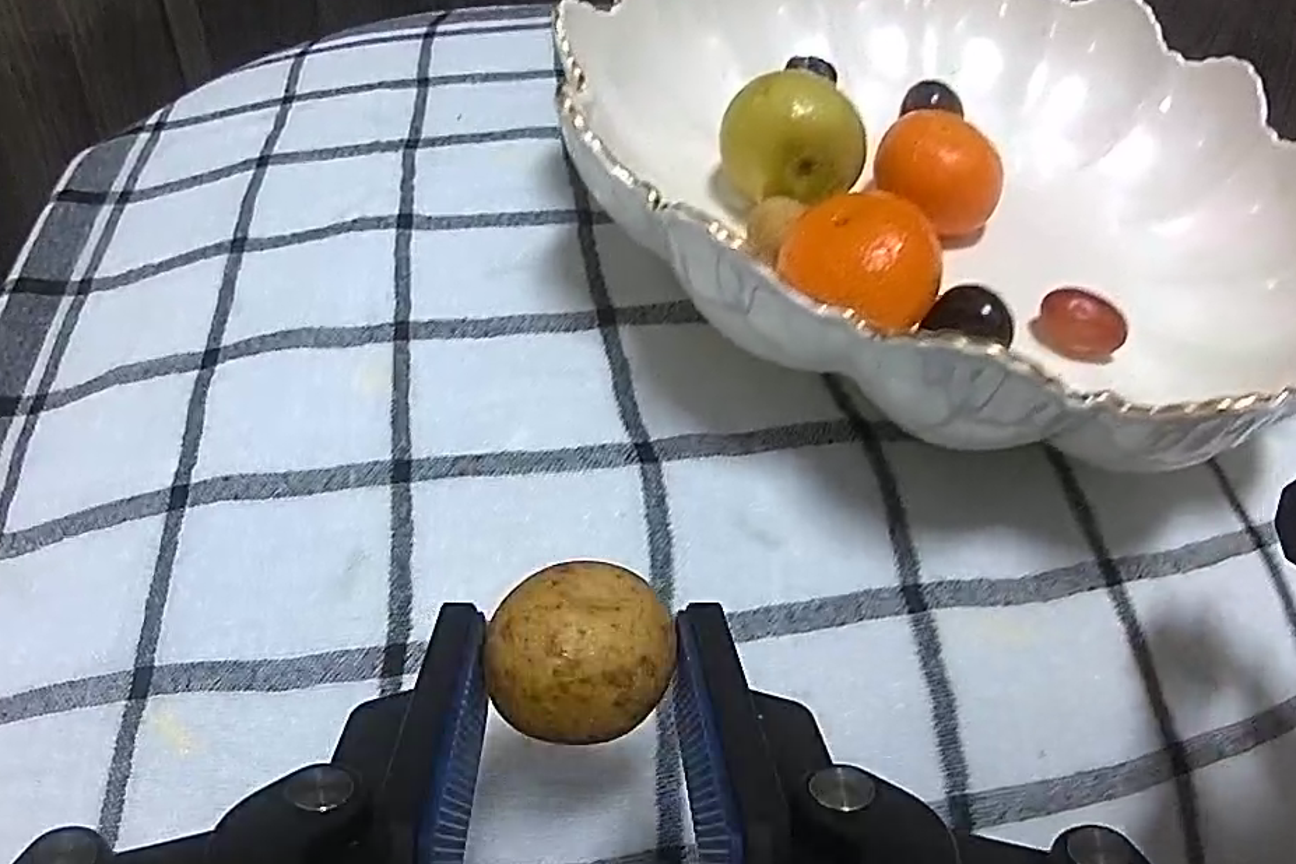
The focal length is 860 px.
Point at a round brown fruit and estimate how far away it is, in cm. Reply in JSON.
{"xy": [576, 654], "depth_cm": 10.9}
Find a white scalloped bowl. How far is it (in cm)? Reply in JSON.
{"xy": [1151, 188], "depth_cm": 28.4}
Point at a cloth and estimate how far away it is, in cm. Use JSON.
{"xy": [320, 358], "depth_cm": 24.5}
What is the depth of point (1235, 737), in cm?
15.6
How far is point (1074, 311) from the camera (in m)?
0.23
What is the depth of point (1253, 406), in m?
0.14
